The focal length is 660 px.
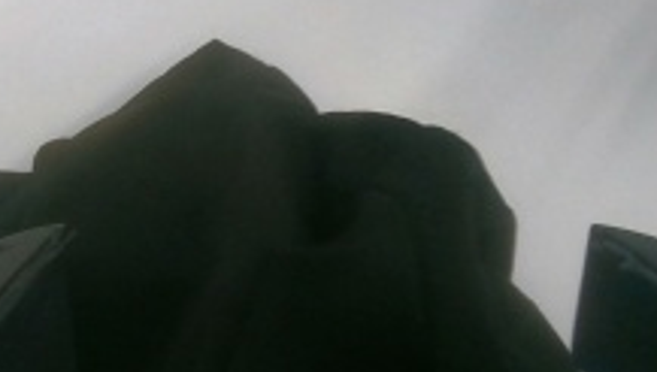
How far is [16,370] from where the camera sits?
0.073 metres

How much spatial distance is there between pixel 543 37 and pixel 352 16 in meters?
0.080

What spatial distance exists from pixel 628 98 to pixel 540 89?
0.037 m

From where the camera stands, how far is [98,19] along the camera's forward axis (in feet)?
0.794

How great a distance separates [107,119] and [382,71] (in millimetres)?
106

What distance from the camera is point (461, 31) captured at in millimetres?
277

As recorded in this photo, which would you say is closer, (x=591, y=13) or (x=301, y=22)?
(x=301, y=22)

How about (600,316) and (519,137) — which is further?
(519,137)

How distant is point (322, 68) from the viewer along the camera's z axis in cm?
25.2

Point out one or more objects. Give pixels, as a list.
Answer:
- cloth (280, 361)

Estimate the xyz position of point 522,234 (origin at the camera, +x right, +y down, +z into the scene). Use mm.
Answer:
(66, 17, 234)

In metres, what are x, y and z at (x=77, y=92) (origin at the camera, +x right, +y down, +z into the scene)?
(-0.088, -0.033, 0.224)

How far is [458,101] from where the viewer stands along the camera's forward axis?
10.16 inches

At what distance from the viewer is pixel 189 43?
0.804 ft

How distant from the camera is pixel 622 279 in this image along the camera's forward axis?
3.55 inches

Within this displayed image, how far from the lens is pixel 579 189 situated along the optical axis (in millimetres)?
249

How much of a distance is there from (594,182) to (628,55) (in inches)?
2.76

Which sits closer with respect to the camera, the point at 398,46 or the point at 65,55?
the point at 65,55
